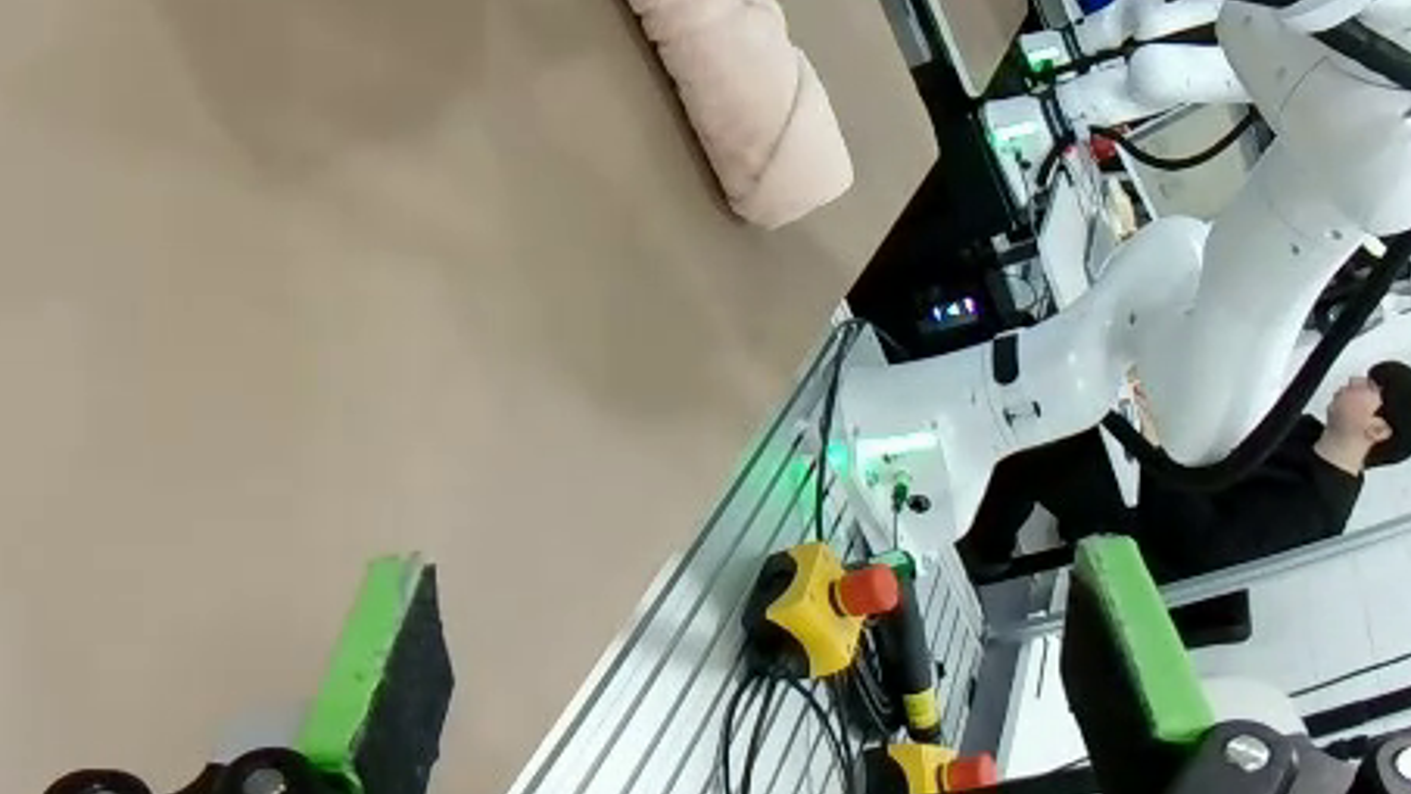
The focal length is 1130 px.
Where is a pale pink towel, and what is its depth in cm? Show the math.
Pixel: (727, 45)
Endpoints: (669, 76), (786, 18)
Span in pixels = sqrt((786 - 669)^2 + (76 - 18)^2) = 131 px
Real span ≈ 7.5 cm
Depth = focal length * real span / span in pixels = 1130 * 7.5 / 131 = 64.7 cm
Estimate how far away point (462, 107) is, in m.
0.474
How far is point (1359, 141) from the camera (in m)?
0.510
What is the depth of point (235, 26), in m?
0.367
